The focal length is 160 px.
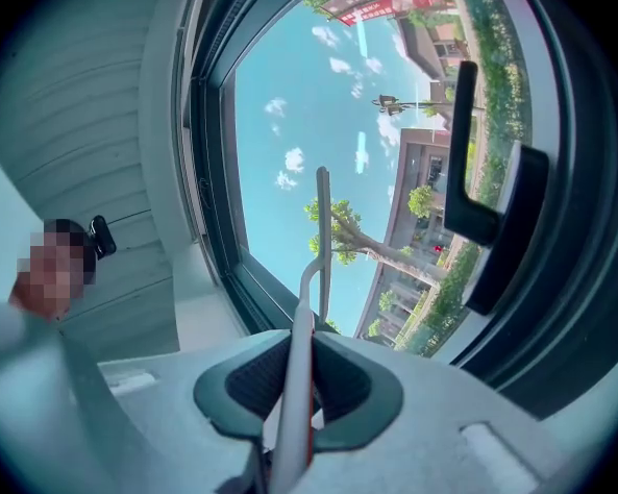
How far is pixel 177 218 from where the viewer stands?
967mm

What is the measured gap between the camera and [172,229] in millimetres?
995

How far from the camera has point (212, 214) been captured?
1.690 ft

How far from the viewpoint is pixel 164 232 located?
0.994m

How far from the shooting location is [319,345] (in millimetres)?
87
